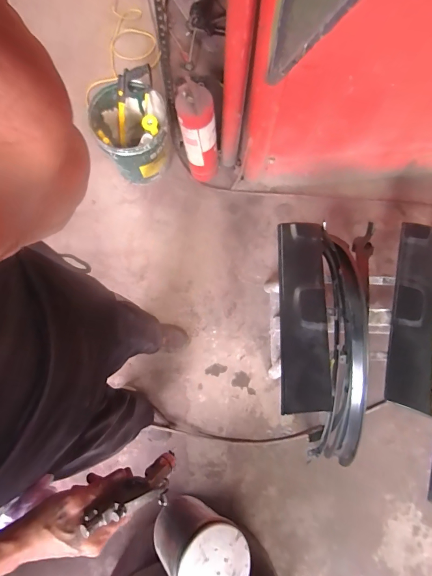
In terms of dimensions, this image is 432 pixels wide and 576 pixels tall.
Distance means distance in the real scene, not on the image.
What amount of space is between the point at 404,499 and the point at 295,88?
1.48m

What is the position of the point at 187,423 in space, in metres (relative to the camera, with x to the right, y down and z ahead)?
(-0.115, 0.531, 1.229)

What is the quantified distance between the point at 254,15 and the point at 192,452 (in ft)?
4.64

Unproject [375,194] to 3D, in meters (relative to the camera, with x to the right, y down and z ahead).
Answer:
(0.707, -0.416, 1.438)

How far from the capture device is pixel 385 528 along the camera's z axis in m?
1.16

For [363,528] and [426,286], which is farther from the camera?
[363,528]

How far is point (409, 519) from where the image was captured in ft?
3.84

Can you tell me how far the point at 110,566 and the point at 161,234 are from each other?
1276 mm

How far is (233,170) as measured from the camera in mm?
1453

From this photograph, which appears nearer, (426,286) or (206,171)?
(426,286)

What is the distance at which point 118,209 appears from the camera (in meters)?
1.46

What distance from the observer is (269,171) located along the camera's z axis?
135.1 centimetres

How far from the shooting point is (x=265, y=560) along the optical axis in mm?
1082

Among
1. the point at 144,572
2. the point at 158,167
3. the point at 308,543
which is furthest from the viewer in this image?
the point at 158,167

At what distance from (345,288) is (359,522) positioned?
2.773 ft

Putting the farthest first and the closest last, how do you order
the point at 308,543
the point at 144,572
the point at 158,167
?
the point at 158,167 → the point at 308,543 → the point at 144,572

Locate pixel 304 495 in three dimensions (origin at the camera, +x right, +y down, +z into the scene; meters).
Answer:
(0.320, 0.755, 1.155)

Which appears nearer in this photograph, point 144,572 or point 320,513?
point 144,572

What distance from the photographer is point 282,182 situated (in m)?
1.42

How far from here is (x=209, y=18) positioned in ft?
3.98

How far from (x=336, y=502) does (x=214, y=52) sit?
1.72m

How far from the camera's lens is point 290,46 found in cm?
81.8

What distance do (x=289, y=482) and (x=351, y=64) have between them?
4.533ft
